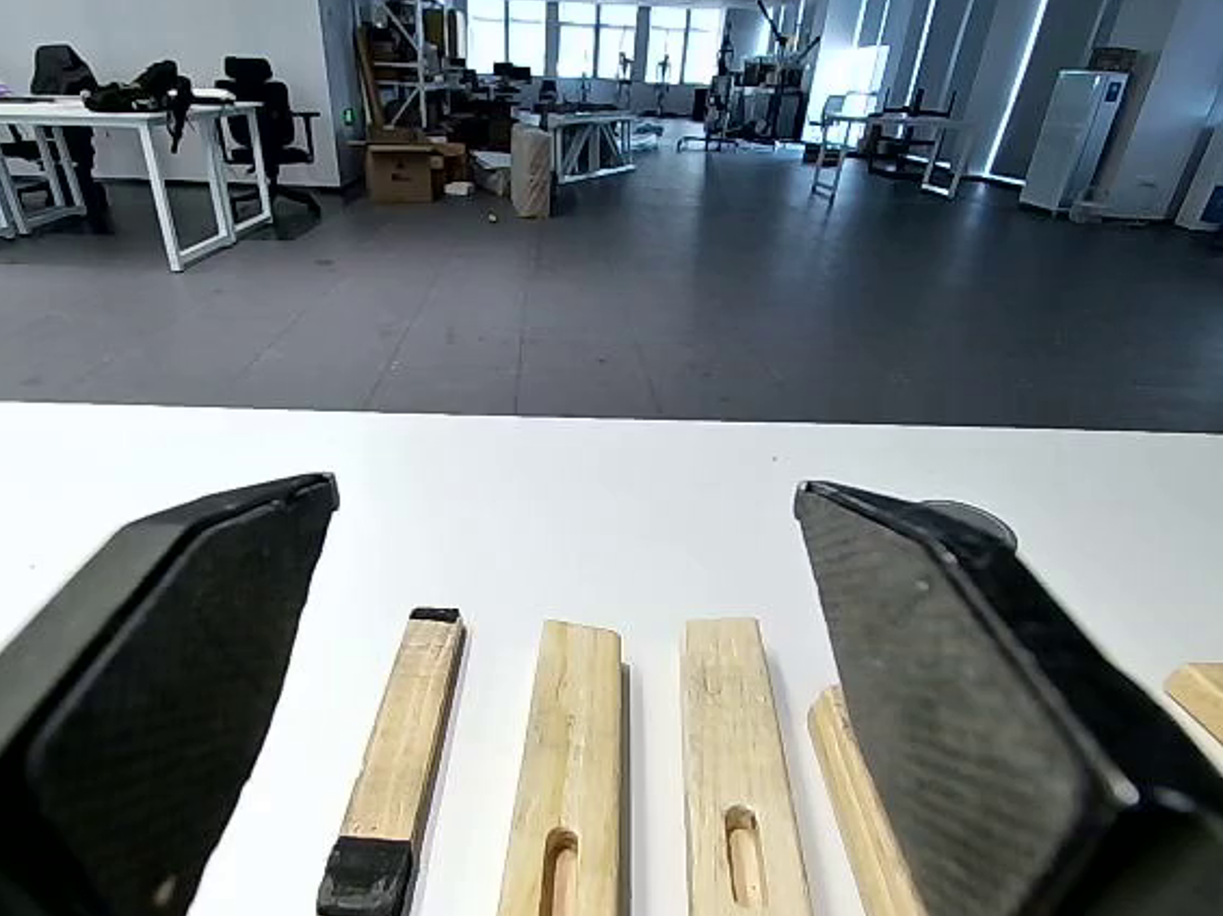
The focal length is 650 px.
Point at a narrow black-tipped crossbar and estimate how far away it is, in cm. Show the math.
Position in the image: (392, 780)
Edges: (363, 765), (436, 783)
Size in the image = √((436 − 363)² + (783 − 765)²) = 75 px
Actual size ≈ 2.7 cm
Depth = focal length × actual size / size in the image = 650 × 2.7 / 75 = 23.4 cm
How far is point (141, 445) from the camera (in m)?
0.431
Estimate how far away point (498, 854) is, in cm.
22.4
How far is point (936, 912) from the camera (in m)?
0.061
